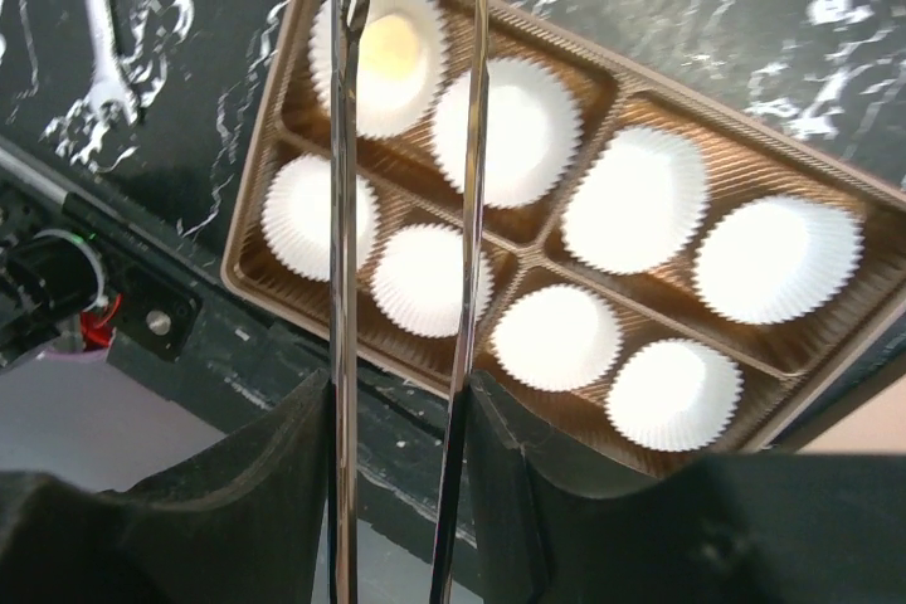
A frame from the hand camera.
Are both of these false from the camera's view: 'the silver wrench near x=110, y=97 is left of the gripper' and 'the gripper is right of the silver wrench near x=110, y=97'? no
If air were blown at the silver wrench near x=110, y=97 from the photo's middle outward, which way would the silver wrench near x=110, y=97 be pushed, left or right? left
